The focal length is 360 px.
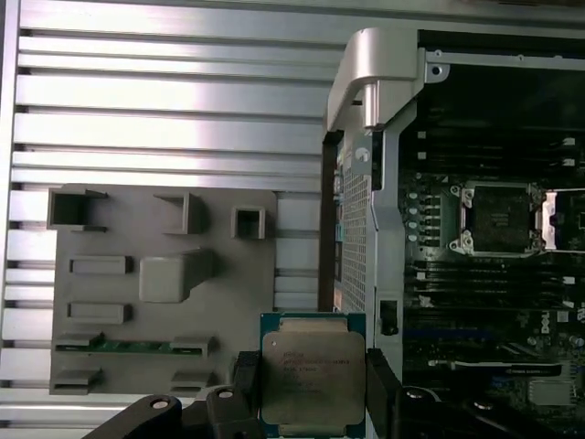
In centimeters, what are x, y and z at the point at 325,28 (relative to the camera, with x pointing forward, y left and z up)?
(38.3, -3.7, 20.6)

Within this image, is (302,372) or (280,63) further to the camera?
(280,63)

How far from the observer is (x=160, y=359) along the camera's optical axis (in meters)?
0.361

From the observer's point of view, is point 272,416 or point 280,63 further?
point 280,63

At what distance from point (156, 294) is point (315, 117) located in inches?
9.66

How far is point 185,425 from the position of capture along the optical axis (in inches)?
4.02

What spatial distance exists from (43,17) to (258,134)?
0.255 metres

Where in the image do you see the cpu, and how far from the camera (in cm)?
(313, 369), 14.9 cm

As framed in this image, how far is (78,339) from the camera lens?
1.107 feet

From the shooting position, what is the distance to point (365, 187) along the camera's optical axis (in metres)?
0.242

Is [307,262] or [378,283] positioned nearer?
[378,283]

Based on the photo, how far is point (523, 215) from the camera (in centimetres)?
36.0

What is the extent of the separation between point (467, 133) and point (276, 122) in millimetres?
194

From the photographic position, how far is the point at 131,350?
340 mm

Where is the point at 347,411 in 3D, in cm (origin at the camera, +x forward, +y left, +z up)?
(14.8, -2.3, -7.7)

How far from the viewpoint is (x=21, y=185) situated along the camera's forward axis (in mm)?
371

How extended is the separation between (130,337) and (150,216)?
0.404 ft

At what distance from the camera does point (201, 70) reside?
378mm
